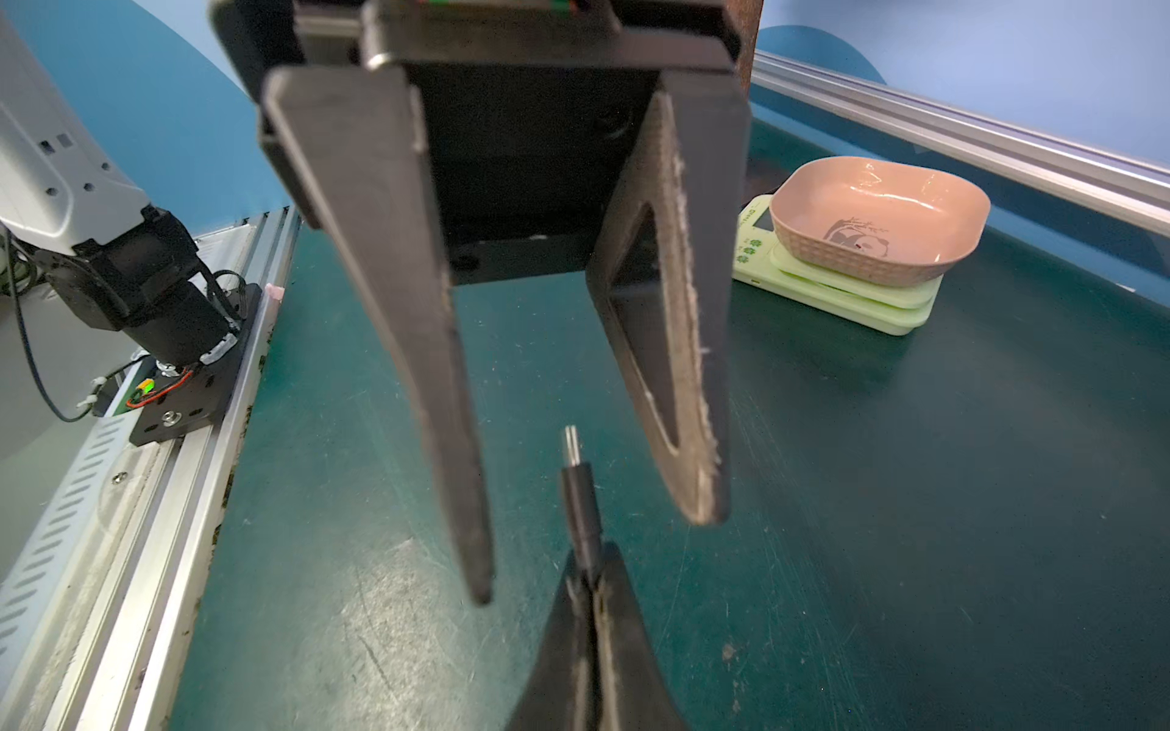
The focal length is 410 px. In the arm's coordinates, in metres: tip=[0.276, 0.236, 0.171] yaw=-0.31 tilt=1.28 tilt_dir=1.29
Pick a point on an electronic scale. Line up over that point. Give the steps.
Electronic scale: pixel (841, 304)
Where the gripper would land: (587, 576)
Error right in the image ≈ 0.197 m
Error up in the image ≈ 0.233 m
Image right, in the arm's axes = (cos(yaw), sin(yaw)) = (cos(-0.31), sin(-0.31)) = (0.952, -0.305)
Image up, in the arm's axes = (-sin(yaw), cos(yaw)) = (0.305, 0.952)
Move = error right × image right + error up × image up = 0.197 × (0.952, -0.305) + 0.233 × (0.305, 0.952) = (0.259, 0.162) m
Goal = tip + move = (0.276, 0.236) + (0.259, 0.162) = (0.535, 0.398) m
Distance to move = √(0.259² + 0.162²) = 0.305 m
Lined up before moving (within 0.02 m)? 0.305 ≥ 0.02, so no
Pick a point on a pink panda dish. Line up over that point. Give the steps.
Pink panda dish: pixel (880, 216)
Where the gripper would land: (587, 576)
Error right in the image ≈ 0.262 m
Error up in the image ≈ 0.320 m
Image right, in the arm's axes = (cos(yaw), sin(yaw)) = (cos(-0.31), sin(-0.31)) = (0.952, -0.305)
Image up, in the arm's axes = (-sin(yaw), cos(yaw)) = (0.305, 0.952)
Move = error right × image right + error up × image up = 0.262 × (0.952, -0.305) + 0.320 × (0.305, 0.952) = (0.347, 0.225) m
Goal = tip + move = (0.276, 0.236) + (0.347, 0.225) = (0.623, 0.461) m
Distance to move = √(0.347² + 0.225²) = 0.414 m
Lined up before moving (within 0.02 m)? 0.414 ≥ 0.02, so no
